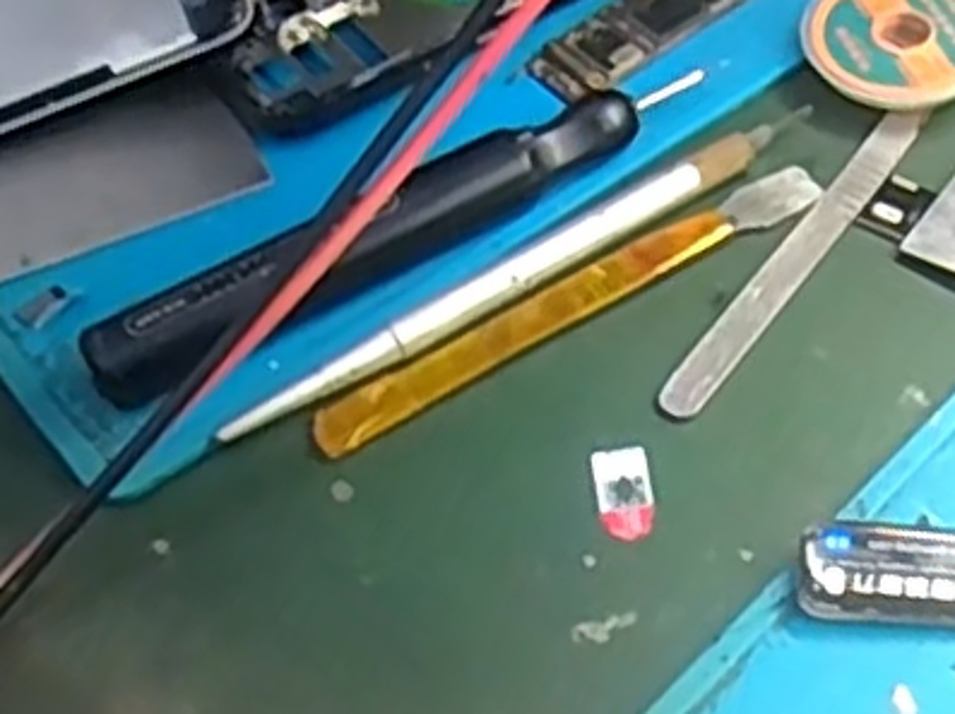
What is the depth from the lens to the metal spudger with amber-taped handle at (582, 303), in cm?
29.2
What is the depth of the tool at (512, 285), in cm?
29.4
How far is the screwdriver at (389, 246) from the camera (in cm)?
28.9
